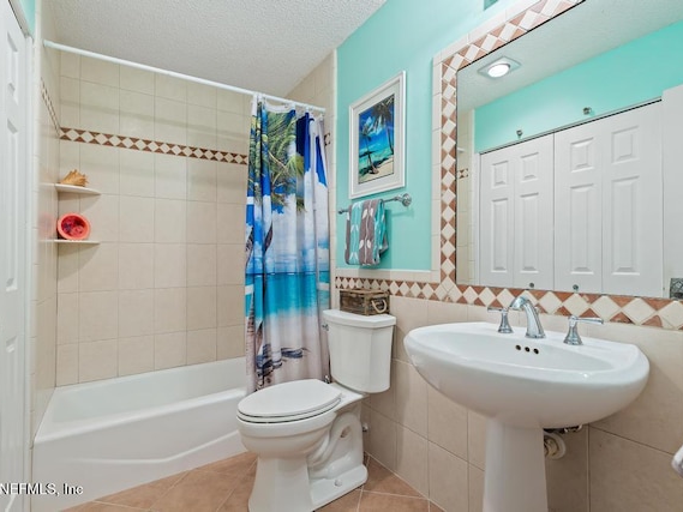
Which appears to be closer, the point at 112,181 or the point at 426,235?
the point at 426,235

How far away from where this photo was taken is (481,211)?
4.53ft

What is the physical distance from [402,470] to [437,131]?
1.63 meters

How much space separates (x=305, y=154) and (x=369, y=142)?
43 cm

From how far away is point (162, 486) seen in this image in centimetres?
165

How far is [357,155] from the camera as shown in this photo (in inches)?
78.9

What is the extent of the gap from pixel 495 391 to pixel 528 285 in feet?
1.86

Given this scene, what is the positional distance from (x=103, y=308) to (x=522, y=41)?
2.65m

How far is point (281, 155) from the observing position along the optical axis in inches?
80.1

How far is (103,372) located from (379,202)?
2.08m

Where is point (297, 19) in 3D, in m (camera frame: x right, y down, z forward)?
(-0.25, -1.32, 1.91)

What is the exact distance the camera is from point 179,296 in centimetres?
248

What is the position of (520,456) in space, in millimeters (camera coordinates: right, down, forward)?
(497, 558, 970)

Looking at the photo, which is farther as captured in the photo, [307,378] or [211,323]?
[211,323]

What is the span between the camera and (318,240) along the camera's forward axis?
7.05ft

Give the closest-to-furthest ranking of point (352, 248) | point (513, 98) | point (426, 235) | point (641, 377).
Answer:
point (641, 377), point (513, 98), point (426, 235), point (352, 248)

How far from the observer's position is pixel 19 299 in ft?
4.38

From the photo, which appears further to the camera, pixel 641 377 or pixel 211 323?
pixel 211 323

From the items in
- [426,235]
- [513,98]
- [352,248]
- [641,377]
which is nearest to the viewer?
[641,377]

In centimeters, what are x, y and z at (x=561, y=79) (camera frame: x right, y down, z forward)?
(73, -59, 117)

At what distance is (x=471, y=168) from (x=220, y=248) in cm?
195

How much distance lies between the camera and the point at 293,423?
1.35 metres

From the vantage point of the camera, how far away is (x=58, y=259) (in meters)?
2.09
